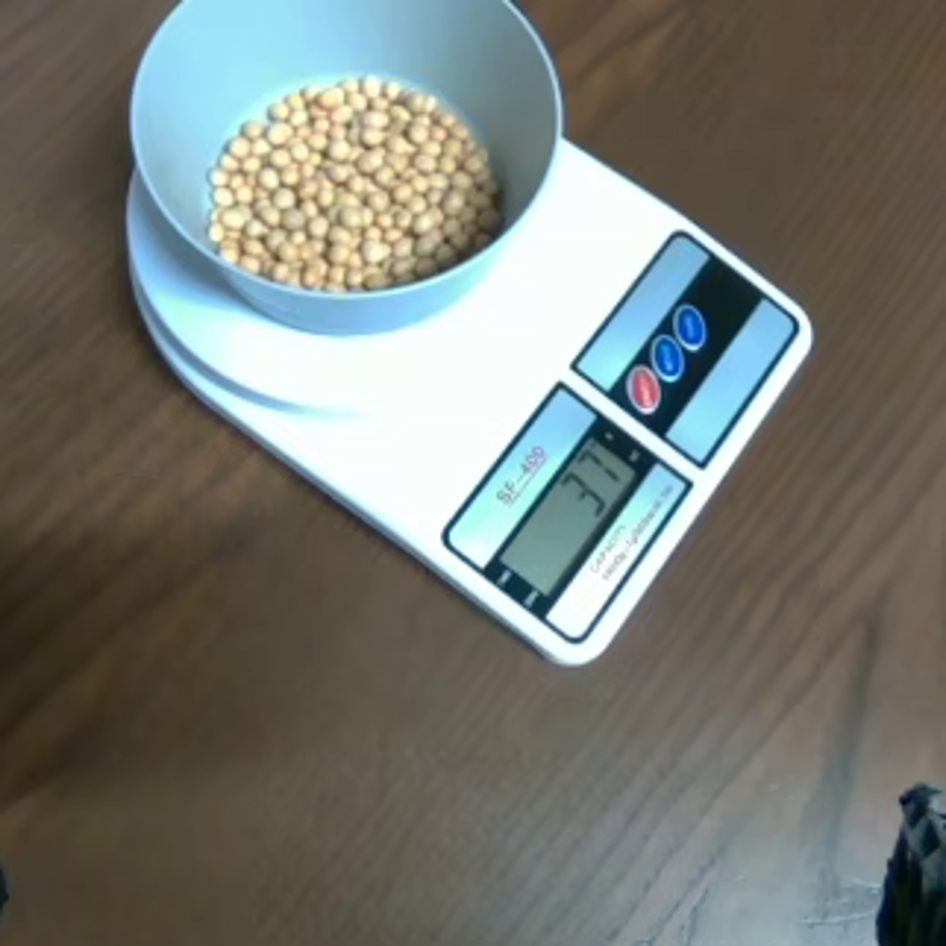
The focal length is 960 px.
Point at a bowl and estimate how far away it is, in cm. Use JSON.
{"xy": [236, 48], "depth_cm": 29.2}
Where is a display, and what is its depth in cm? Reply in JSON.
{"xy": [594, 483], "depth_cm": 30.8}
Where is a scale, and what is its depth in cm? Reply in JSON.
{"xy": [521, 430], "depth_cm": 30.8}
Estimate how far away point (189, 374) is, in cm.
31.0
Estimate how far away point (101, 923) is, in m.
0.280
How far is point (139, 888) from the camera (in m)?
0.284
